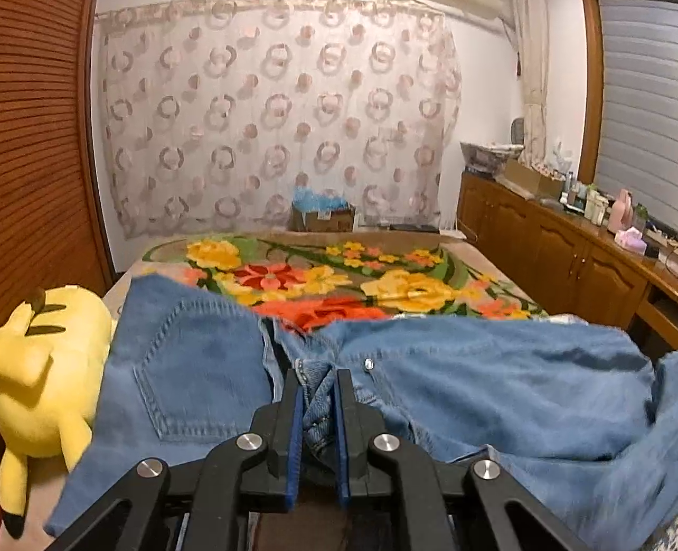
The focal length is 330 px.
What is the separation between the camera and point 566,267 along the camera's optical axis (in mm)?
1424

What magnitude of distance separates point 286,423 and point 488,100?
8.823 feet

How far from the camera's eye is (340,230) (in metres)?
1.983

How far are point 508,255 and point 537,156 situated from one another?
30.82 inches

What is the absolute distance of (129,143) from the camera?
1679 millimetres

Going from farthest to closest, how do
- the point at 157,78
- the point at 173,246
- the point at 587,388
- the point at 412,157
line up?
the point at 412,157 > the point at 157,78 > the point at 173,246 > the point at 587,388

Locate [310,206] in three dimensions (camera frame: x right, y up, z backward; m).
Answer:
(-0.174, 0.432, -2.025)

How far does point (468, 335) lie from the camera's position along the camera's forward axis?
0.405 metres

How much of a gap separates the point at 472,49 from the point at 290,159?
161.9 cm

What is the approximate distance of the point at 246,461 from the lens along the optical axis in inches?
2.61

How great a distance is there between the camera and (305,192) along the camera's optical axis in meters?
2.115

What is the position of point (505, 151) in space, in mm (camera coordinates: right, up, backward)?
(1161, 878, -1963)

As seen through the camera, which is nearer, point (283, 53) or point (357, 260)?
point (357, 260)

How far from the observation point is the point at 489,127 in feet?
7.115

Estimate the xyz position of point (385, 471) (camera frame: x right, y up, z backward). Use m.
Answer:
(0.012, -0.046, -0.068)

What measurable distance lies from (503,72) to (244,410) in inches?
110.23

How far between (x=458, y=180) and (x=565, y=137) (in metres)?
0.927

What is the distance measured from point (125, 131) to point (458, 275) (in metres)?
2.092

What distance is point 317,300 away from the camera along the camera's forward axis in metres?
1.034

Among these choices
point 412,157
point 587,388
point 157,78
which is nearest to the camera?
point 587,388

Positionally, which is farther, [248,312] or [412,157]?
[412,157]

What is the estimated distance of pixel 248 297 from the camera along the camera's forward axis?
40.18 inches

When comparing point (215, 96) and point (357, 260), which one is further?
point (215, 96)
